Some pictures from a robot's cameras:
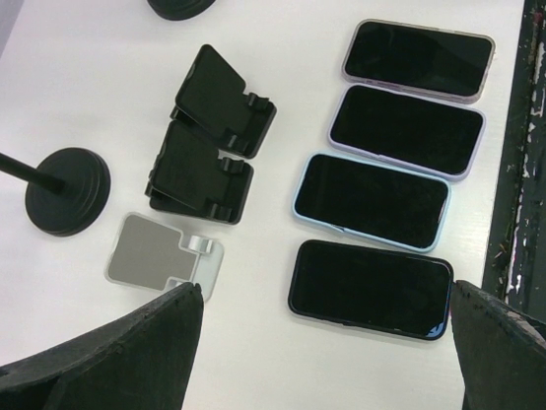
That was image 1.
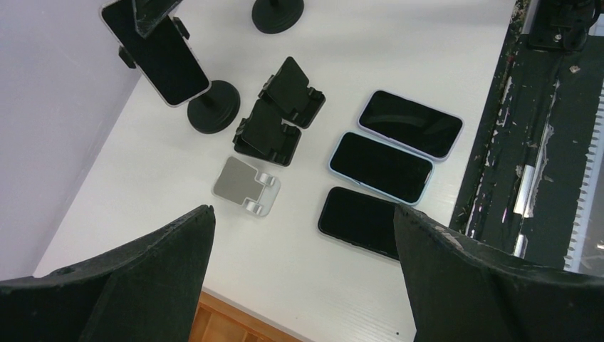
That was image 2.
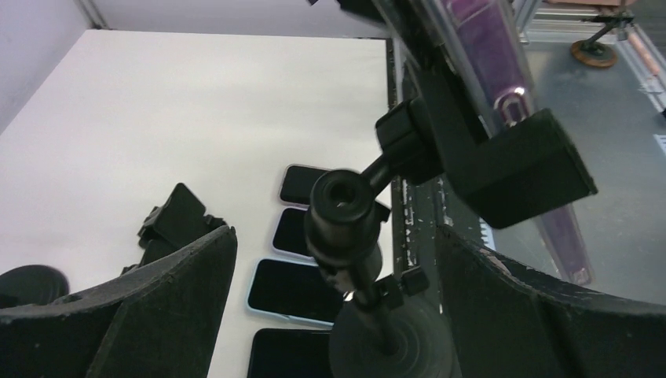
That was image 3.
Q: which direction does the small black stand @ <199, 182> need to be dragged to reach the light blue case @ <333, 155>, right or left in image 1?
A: right
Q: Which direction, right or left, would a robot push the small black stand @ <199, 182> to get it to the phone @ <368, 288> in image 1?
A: right
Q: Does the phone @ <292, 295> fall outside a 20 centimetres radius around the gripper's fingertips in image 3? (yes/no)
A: yes
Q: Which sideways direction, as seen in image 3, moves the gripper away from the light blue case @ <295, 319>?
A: right
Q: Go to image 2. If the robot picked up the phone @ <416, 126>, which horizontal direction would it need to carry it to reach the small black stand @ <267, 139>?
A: left
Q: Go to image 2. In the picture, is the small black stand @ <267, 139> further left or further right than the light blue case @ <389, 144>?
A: left
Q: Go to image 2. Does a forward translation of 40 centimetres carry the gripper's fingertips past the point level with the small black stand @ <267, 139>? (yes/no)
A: yes
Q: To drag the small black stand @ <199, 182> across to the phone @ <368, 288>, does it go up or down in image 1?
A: down
